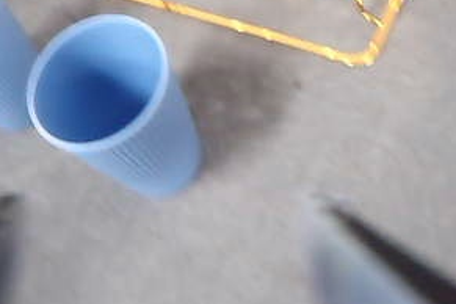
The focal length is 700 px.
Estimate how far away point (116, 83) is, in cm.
44.7
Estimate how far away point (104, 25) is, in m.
0.405
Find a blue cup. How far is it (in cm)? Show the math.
Location: (105, 96)
Edge pixels: (74, 25), (144, 194)
Size in the image = sqrt((144 - 74)^2 + (194 - 25)^2) = 183 px
Physical size ≈ 11.4 cm
Distance = focal length * physical size / size in the image = 700 * 11.4 / 183 = 43.6 cm
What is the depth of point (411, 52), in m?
0.448
